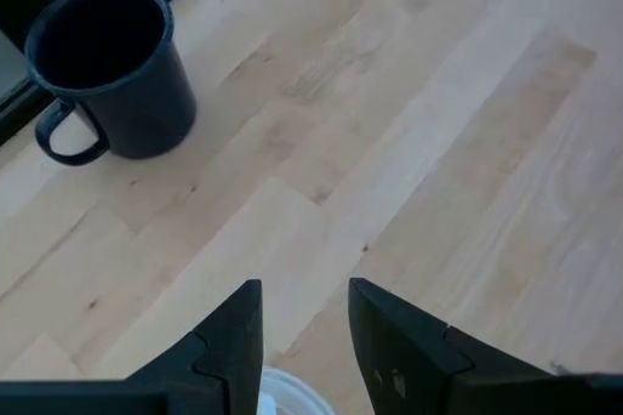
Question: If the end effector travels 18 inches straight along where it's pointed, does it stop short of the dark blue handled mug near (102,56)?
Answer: no

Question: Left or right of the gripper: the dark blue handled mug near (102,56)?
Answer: left

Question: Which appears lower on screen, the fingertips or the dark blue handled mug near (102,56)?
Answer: the fingertips

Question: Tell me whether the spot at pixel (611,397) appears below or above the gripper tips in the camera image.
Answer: below

